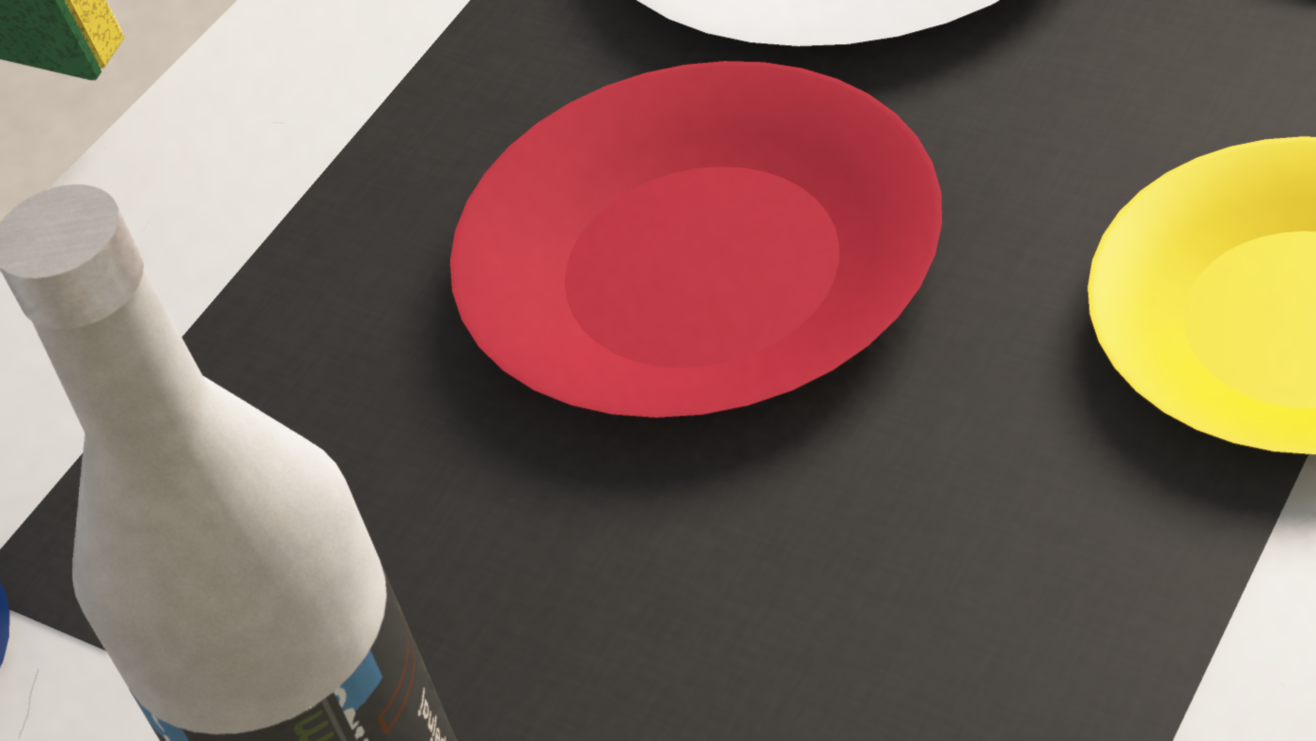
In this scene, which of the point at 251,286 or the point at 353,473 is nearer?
the point at 353,473

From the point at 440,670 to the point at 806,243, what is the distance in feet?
0.745

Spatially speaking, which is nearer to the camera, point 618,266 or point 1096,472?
point 1096,472

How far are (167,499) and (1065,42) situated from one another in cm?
51.6

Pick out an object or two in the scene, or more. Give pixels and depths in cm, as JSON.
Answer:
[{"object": "plate", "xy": [696, 239], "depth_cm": 91.6}]

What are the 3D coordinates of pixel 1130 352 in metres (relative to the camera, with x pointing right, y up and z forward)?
(0.167, 0.007, 0.823)

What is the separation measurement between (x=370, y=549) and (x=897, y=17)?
1.412 feet

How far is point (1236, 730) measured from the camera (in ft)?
2.413

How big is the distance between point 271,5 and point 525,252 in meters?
0.234

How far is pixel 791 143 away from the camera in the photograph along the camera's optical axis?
93.5 cm

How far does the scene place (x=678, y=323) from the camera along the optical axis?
88.8 centimetres

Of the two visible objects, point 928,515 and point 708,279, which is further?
point 708,279

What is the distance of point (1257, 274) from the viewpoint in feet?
2.803

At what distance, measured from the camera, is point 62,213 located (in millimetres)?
531

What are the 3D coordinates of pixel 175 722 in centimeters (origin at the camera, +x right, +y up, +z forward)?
(-12.8, -9.4, 61.6)

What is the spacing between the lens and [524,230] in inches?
36.37

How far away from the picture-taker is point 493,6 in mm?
1043

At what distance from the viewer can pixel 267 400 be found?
35.56 inches
